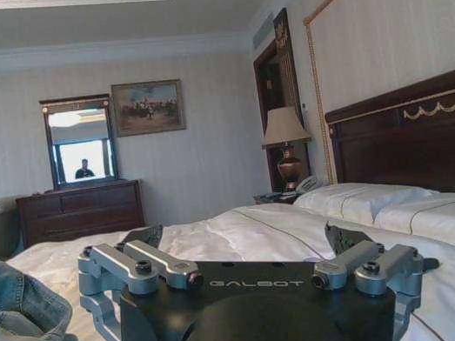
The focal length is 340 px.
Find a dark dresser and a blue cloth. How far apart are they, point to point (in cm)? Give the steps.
Dark dresser: at (69, 214), depth ≈ 331.7 cm
Blue cloth: at (9, 317), depth ≈ 56.8 cm
Offset across the image ≈ 123.0 cm
Depth offset = 331.7 - 56.8 = 274.9 cm
Total distance = √(offset across the image² + depth offset²) = √(123.0² + 274.9²) = 301.2 cm
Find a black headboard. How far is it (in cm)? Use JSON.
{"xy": [436, 133], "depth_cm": 157.5}
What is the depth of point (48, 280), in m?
1.184
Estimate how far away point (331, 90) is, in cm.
251.8
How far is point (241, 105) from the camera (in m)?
4.210
